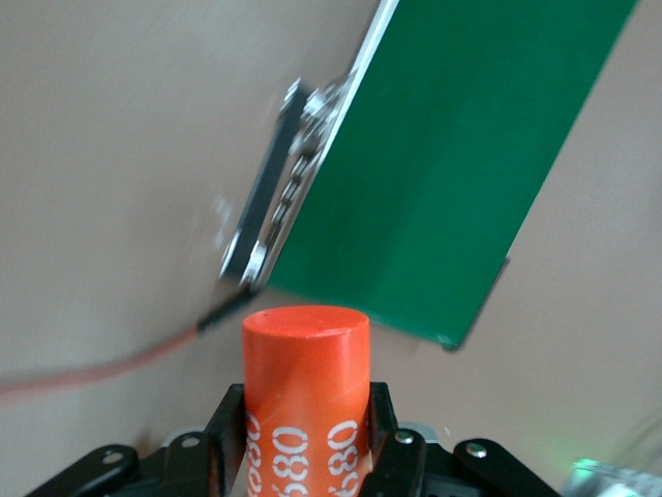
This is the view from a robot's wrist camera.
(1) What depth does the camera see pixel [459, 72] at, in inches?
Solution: 9.1 in
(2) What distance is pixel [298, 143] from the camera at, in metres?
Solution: 0.243 m
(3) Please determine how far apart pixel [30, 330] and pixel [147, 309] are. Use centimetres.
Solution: 7.4 cm
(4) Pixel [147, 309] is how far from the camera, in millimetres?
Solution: 287 mm
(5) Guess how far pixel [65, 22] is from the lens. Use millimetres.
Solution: 231 mm
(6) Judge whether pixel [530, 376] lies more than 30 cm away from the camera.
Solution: yes
